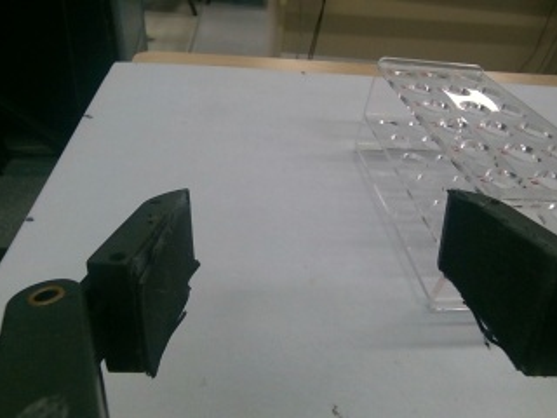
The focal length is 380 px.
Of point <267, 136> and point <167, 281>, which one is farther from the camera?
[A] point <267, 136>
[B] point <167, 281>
[A]
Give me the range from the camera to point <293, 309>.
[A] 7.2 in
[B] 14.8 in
[A]
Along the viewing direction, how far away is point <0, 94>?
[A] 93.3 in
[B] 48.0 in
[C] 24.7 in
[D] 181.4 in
[B]
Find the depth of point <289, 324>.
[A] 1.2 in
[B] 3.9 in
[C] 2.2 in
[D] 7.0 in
[D]
